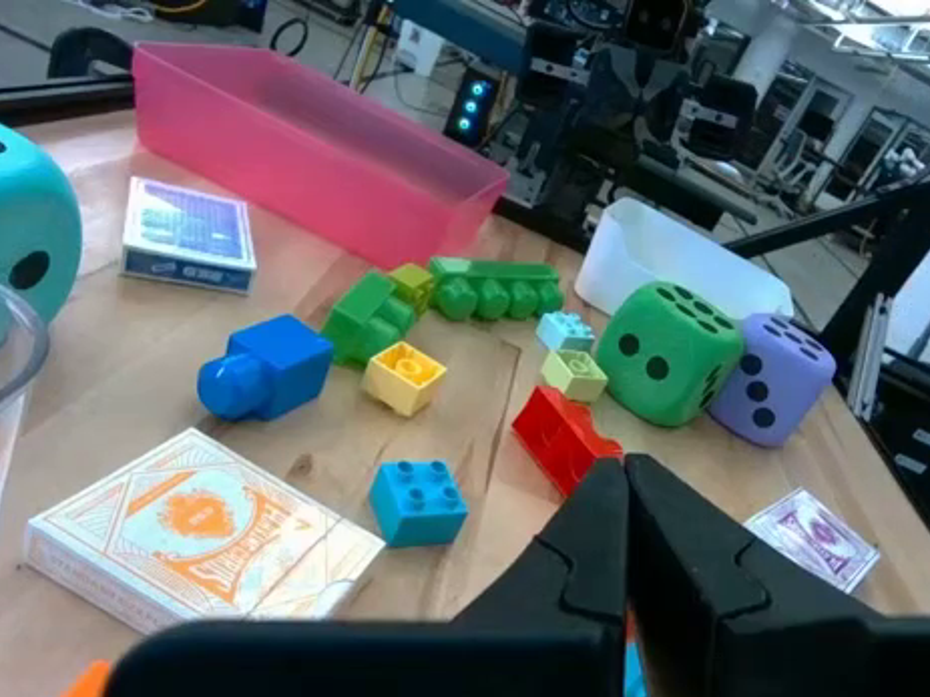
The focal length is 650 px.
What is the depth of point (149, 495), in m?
0.222
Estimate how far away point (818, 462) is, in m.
0.543
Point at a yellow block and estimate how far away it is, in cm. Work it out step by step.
Location: (404, 374)
Edge pixels: (372, 359), (432, 396)
Span in pixels = √((432 − 372)² + (396 − 359)²) = 70 px
Real span ≈ 3.6 cm
Depth = focal length × real span ÷ span in pixels = 650 × 3.6 ÷ 70 = 33.4 cm
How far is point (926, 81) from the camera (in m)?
4.343
